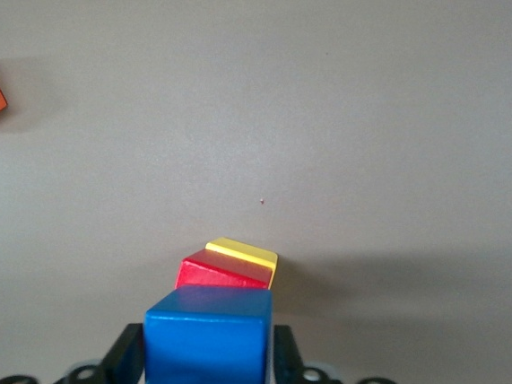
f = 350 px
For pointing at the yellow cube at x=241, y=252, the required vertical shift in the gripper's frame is up.
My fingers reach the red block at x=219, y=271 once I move 3mm right, 26mm up and 31mm forward.
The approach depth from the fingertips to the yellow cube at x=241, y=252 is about 84mm.
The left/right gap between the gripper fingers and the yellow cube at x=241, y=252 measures 17mm right.
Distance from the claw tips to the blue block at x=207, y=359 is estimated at 29mm.
